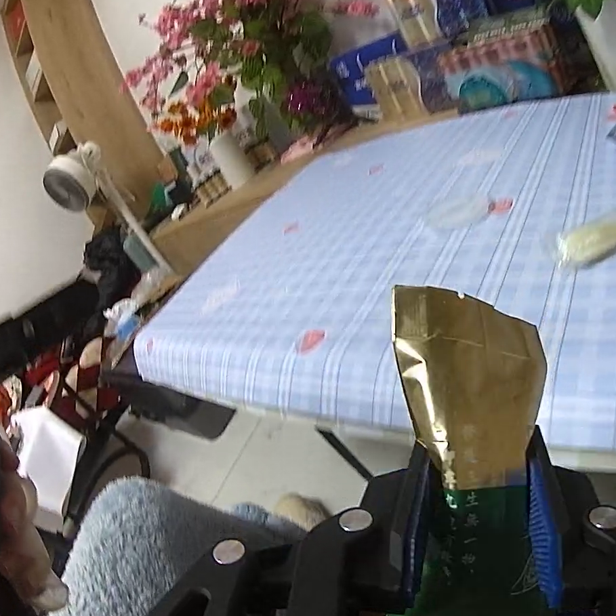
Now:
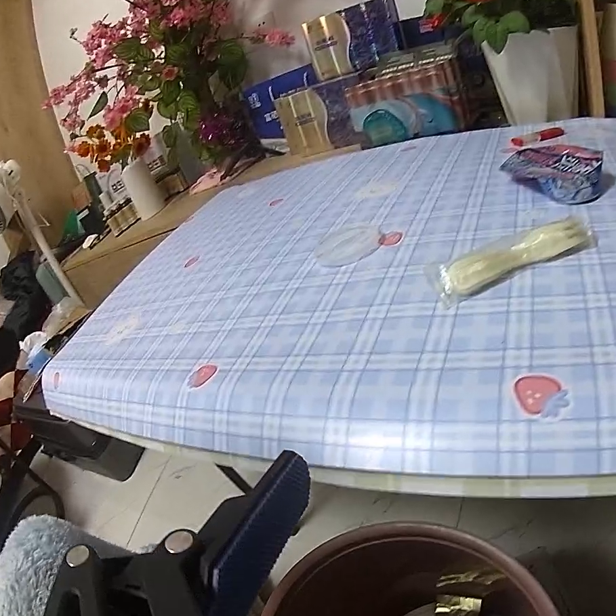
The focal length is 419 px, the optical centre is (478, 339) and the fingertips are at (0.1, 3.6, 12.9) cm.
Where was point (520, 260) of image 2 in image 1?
out of view
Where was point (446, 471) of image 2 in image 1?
[563, 442]
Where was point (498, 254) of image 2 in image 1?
[614, 224]
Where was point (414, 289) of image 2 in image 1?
[529, 257]
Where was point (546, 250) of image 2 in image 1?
out of view
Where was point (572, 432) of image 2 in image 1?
out of view
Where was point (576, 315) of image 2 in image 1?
out of view
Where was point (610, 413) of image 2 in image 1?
out of view
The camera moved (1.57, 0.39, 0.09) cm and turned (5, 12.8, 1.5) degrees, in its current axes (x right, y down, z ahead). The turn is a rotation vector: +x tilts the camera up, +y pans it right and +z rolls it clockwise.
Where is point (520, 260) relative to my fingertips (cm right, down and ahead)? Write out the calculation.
Match in image 1: out of view, so can't triangulate
Depth by eye ≈ 30.7 cm
Right of the camera = (x − centre x) × depth / focal length = (520 − 478) × 30.7 / 419 = 3.1 cm
Down from the camera = (y − centre y) × depth / focal length = (260 − 339) × 30.7 / 419 = -5.8 cm
Offset = (right, down, depth) − fingertips = (3.1, -5.8, 30.7) − (0.1, 3.6, 12.9) = (3.0, -9.4, 17.8) cm
Between the fingers? no
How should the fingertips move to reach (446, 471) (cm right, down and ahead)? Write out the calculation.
Match in image 1: (563, 442)
Lens distortion: too large to triangulate
Depth by eye ≈ 21.3 cm
Right of the camera ≈ -1.7 cm
Down from the camera ≈ 7.0 cm
Offset = (right, down, depth) − fingertips = (-1.7, 7.0, 21.3) − (0.1, 3.6, 12.9) = (-1.8, 3.4, 8.4) cm
Between the fingers? no
